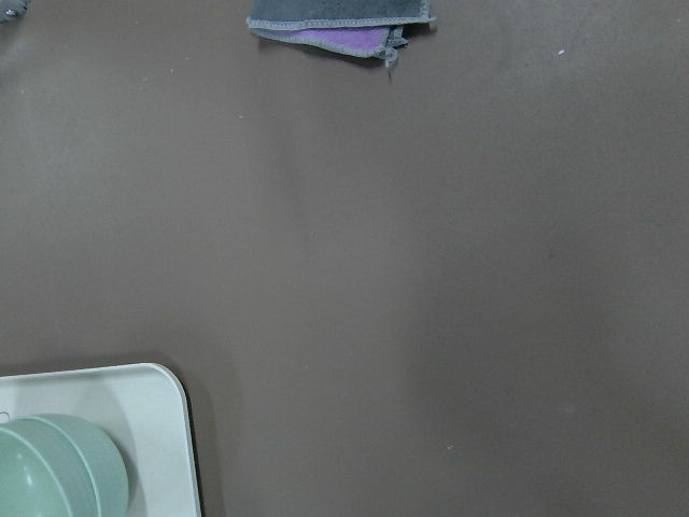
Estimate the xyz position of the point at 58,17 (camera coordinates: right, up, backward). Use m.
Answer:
(-0.261, 0.218, -0.451)

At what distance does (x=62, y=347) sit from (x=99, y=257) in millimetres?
92

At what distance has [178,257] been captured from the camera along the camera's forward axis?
0.403 m

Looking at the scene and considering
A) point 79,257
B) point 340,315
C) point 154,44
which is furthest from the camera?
point 79,257

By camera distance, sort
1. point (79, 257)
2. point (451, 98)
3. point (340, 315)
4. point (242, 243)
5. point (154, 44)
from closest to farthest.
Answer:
point (451, 98)
point (340, 315)
point (242, 243)
point (154, 44)
point (79, 257)

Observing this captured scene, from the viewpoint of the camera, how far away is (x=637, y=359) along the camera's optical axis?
0.287 m

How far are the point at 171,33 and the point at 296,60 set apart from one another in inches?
4.69

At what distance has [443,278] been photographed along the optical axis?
327mm

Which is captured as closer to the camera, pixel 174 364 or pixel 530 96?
pixel 530 96

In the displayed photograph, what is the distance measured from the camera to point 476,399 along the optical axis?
32.0 centimetres

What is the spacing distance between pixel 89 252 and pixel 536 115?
376mm

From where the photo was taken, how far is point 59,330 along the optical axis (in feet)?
1.479

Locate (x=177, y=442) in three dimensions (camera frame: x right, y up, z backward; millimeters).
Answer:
(-136, -149, -400)

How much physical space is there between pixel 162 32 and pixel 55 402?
13.29 inches

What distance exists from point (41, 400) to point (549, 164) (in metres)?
0.471

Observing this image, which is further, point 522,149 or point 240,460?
point 240,460

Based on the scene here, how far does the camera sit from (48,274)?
0.456 m

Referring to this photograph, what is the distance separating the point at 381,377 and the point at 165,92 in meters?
0.285

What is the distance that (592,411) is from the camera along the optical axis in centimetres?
29.5

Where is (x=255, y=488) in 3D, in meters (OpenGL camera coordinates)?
(-0.068, -0.176, -0.378)

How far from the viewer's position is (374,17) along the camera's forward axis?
33.3cm

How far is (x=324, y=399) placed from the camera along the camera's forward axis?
0.358 meters

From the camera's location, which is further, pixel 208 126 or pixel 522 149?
pixel 208 126
